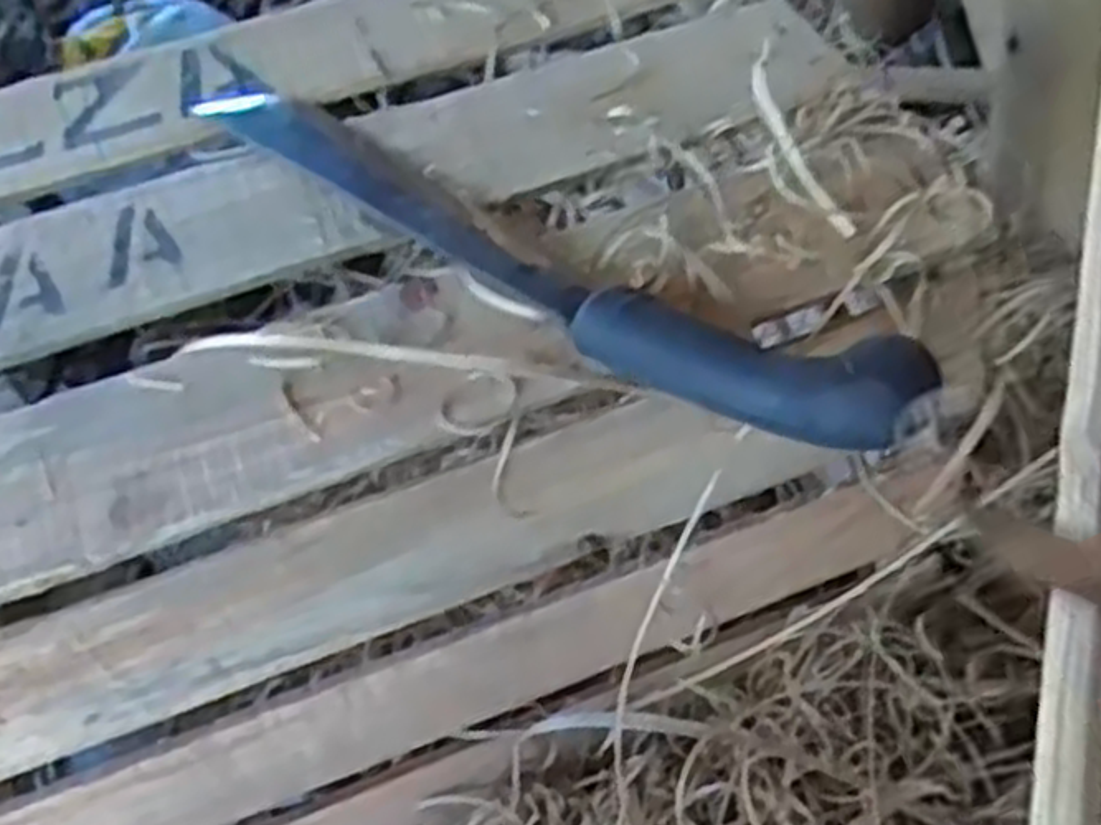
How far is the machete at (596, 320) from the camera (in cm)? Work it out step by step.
Opposite edges: (189, 110), (926, 397)
True span ≈ 34.5 cm
Apparent span = √((926 − 189)² + (397 − 110)²) = 791 px
Focal length ≈ 1180 px
Distance = focal length × true span / apparent span = 1180 × 34.5 / 791 = 51.5 cm
